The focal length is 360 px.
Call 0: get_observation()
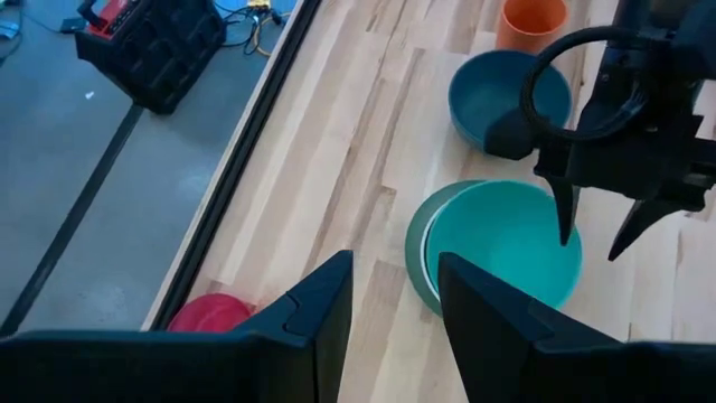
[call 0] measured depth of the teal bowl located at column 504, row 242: 17 inches
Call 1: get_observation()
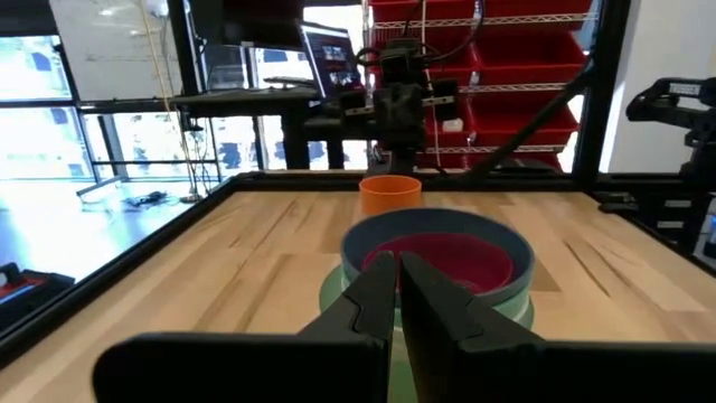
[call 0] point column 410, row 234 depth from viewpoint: 18 inches
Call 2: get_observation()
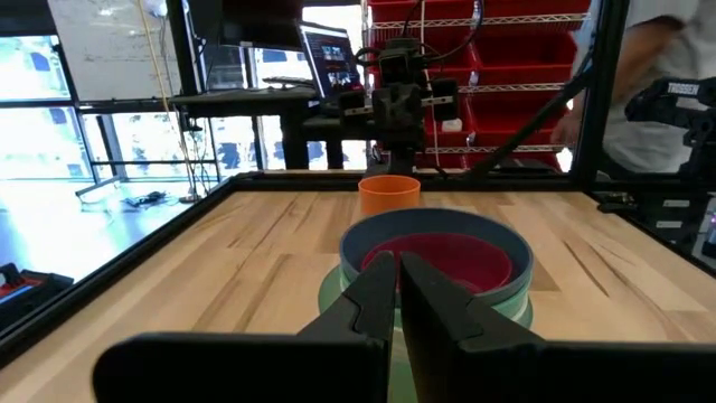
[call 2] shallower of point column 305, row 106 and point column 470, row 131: point column 305, row 106
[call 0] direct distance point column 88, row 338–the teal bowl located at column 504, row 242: 17 inches
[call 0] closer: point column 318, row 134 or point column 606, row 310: point column 606, row 310
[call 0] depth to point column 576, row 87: 21 inches
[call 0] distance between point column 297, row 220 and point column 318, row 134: 5 inches
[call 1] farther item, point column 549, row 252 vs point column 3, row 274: point column 3, row 274
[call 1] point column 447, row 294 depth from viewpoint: 3 inches
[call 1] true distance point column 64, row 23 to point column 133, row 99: 28 inches
